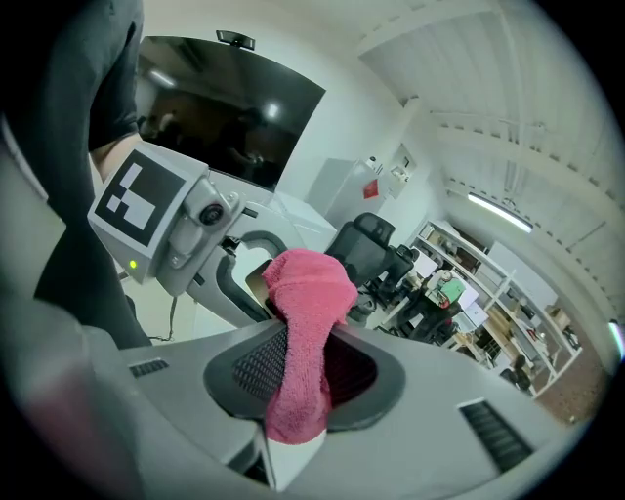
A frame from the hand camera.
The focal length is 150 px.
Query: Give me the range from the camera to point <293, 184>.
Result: It's about 1.475 m away.
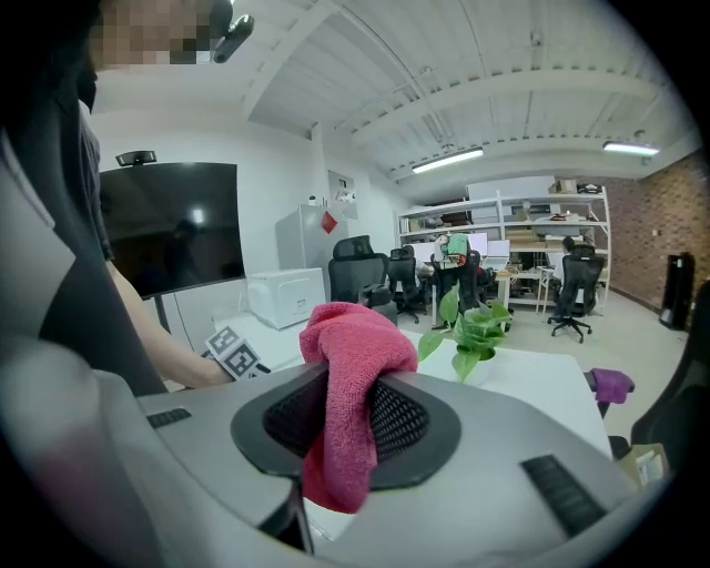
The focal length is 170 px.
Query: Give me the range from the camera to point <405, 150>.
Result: It's about 2.369 m away.
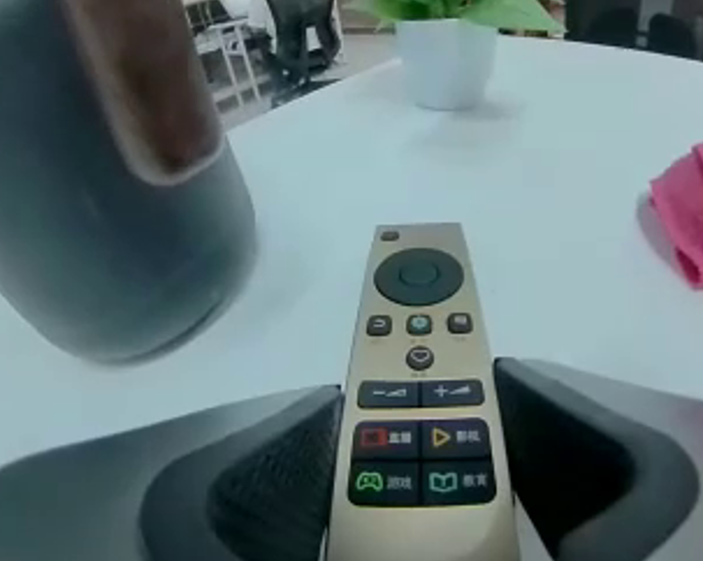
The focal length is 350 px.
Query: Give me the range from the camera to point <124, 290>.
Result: It's about 0.132 m away.
